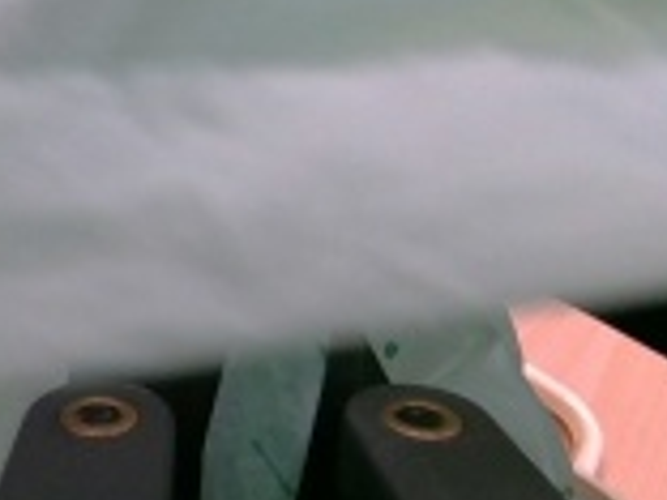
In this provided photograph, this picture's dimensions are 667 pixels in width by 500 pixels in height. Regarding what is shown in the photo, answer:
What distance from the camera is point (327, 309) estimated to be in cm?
9.3

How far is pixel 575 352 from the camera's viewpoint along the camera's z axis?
1.657 ft

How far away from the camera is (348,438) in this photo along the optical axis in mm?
76

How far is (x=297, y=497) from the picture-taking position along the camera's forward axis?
83 millimetres

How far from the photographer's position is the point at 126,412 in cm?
7.3
